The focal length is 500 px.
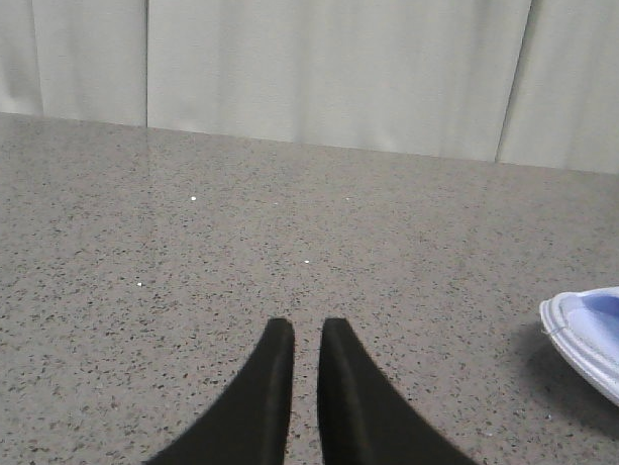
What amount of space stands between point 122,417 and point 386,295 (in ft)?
0.58

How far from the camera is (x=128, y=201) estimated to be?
418mm

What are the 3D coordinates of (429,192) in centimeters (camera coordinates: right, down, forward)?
(12.4, -4.1, 51.3)

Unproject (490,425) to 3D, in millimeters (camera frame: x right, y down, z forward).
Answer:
(88, 93, 247)

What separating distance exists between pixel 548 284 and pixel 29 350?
34.0 cm

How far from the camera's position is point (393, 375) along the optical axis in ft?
0.89

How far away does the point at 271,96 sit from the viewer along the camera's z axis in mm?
591

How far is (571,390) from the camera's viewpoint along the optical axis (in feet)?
0.90

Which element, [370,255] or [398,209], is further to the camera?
[398,209]

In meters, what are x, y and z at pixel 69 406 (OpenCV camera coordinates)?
(-0.108, 0.078, 0.229)

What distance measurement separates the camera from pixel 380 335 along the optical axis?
29.8 centimetres

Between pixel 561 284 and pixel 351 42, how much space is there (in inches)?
14.11

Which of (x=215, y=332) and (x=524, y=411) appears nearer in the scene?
(x=524, y=411)

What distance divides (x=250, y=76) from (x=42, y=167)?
24.4 centimetres

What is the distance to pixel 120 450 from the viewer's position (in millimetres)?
213

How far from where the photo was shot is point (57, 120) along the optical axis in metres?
0.58

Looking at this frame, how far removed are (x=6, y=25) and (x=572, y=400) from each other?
0.63m

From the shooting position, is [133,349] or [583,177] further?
[583,177]

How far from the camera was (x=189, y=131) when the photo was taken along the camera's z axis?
60.2 centimetres

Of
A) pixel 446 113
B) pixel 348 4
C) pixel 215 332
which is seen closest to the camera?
pixel 215 332

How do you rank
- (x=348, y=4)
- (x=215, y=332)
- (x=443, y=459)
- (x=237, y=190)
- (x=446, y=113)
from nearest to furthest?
(x=443, y=459) < (x=215, y=332) < (x=237, y=190) < (x=348, y=4) < (x=446, y=113)

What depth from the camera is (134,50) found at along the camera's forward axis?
0.56m

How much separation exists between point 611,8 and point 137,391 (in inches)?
24.82
